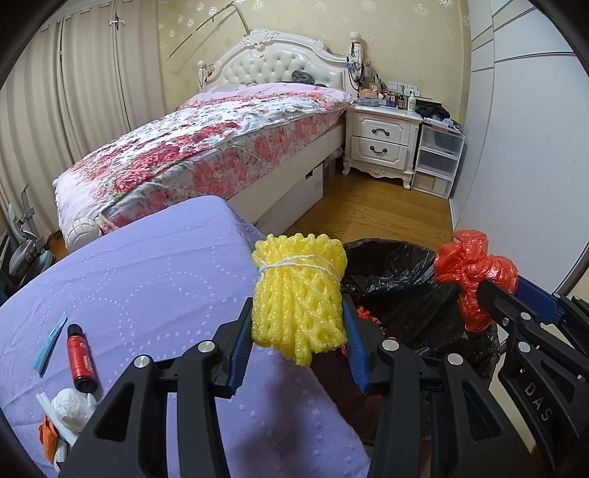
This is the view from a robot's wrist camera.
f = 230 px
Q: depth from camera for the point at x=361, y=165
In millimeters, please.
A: 1553
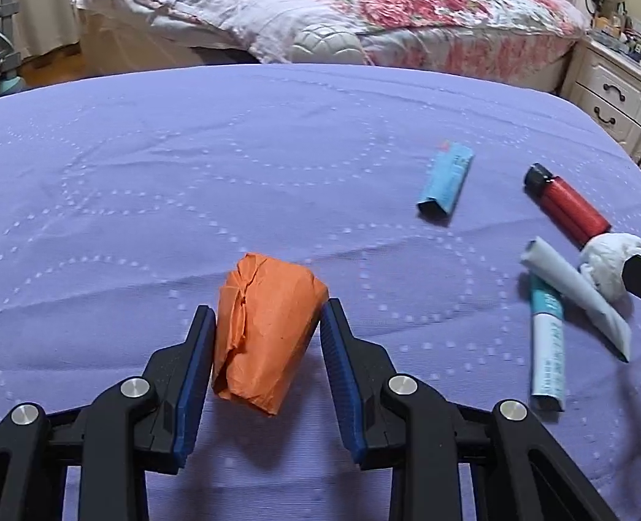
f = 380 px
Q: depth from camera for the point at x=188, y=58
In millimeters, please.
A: 606
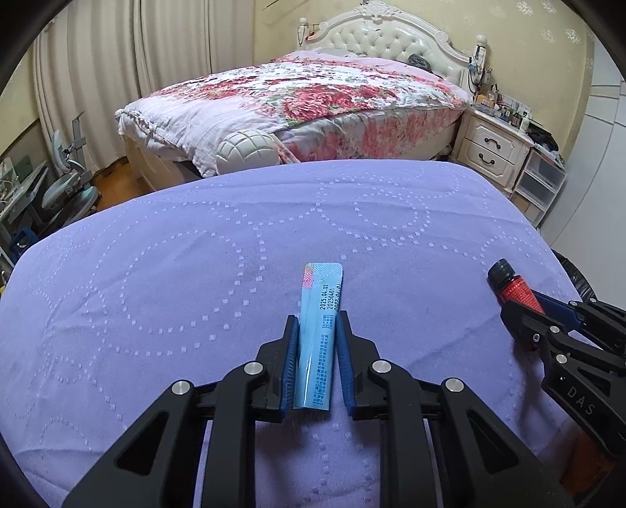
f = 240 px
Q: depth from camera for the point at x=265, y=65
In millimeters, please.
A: 1381
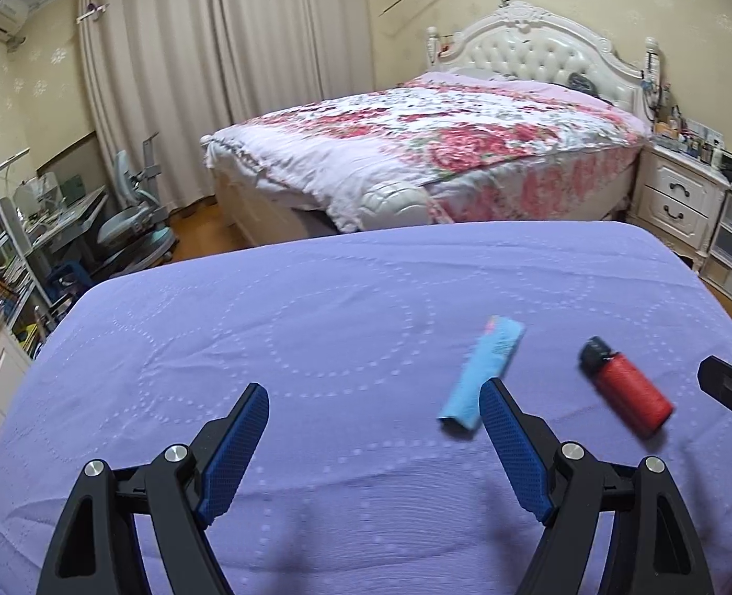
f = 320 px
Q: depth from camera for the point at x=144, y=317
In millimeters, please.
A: 261
